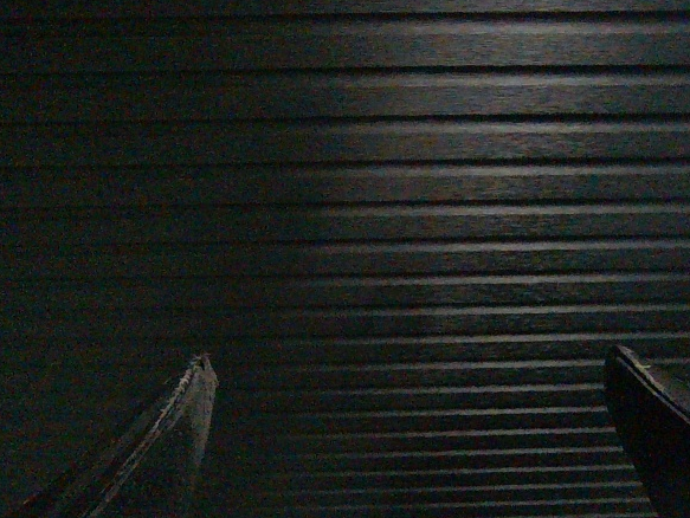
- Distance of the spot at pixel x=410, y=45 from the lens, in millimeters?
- 219 mm.
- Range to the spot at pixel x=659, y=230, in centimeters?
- 26.5 cm.
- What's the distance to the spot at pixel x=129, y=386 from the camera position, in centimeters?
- 31.1 cm.
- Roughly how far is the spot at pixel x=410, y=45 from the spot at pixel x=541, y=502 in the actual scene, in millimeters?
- 359 mm.
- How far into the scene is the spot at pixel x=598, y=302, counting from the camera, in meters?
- 0.284 m.
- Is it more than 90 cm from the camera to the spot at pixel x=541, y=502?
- Nope.
